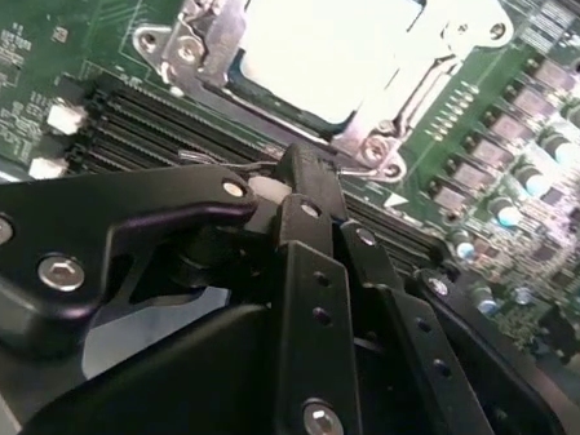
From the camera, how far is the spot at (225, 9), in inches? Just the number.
5.9
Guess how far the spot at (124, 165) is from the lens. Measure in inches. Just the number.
7.1
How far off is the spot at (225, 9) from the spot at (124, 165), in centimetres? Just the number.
6.7
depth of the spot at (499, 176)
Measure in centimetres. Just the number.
19.1
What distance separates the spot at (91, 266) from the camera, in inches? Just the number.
2.9
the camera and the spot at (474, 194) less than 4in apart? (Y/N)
N
